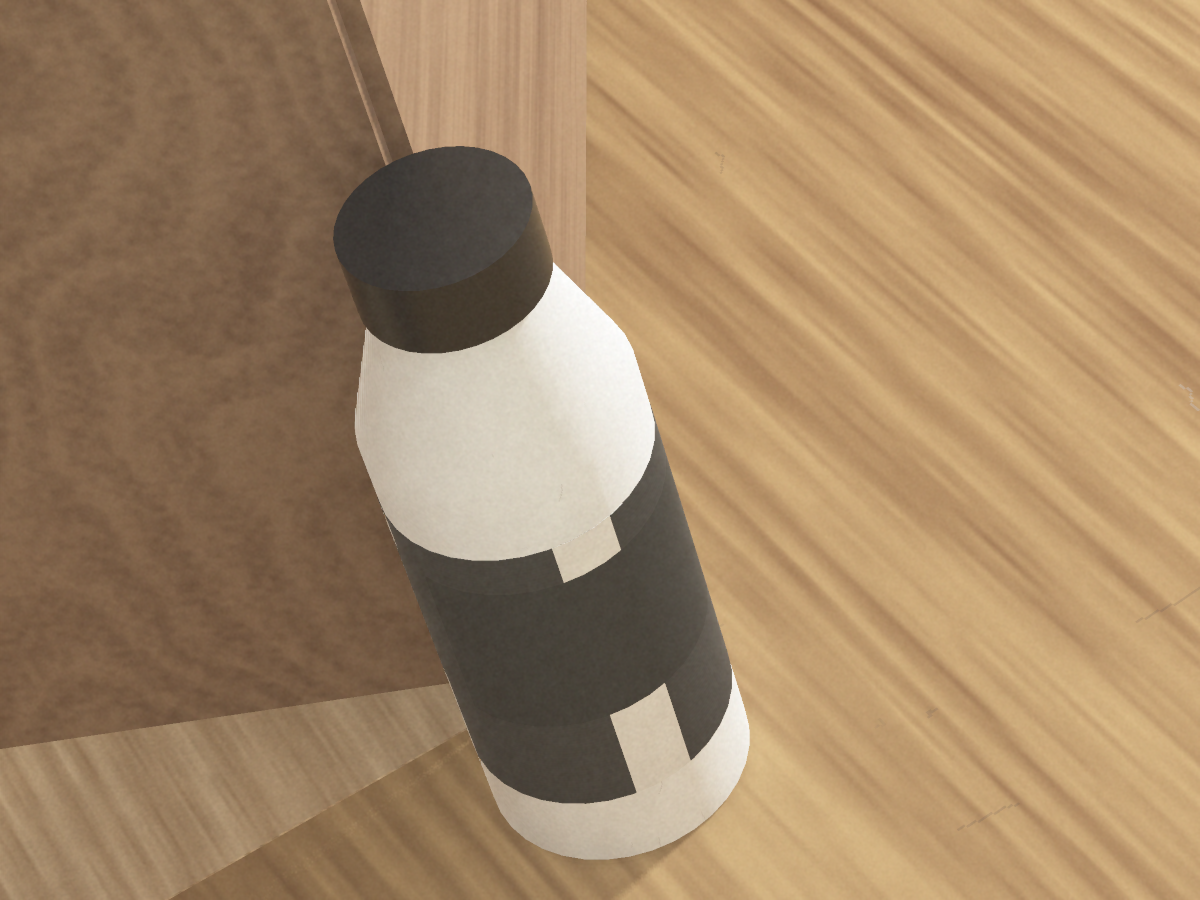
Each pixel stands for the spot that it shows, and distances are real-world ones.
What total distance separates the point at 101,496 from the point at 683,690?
101 millimetres

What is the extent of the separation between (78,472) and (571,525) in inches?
3.76

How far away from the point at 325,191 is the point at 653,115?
181 mm

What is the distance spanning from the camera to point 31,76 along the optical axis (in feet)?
2.030

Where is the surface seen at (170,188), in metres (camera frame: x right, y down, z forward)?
(-0.065, -0.040, 0.635)

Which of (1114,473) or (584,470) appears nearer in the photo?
(584,470)

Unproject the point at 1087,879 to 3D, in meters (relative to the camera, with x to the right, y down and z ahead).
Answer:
(0.077, 0.068, 0.661)

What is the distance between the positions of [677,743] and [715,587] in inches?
2.18

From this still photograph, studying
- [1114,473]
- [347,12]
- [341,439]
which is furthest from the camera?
[1114,473]

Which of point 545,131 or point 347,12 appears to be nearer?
point 347,12

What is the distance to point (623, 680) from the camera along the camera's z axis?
65.5cm

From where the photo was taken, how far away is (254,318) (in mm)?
655

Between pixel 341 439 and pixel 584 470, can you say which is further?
pixel 341 439

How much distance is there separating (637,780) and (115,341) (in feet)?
0.356

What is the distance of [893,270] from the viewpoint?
0.763 m

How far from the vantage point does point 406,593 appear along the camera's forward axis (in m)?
0.702

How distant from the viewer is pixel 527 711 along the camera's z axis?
65.8 centimetres

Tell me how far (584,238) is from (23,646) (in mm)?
141

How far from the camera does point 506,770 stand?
0.676 m

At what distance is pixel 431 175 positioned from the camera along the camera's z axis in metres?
0.617

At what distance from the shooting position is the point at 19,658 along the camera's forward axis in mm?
714

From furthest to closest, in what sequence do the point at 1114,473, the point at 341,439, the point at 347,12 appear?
the point at 1114,473 > the point at 341,439 > the point at 347,12

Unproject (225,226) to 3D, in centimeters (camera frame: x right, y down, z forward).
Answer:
(-5.7, -3.4, 64.1)
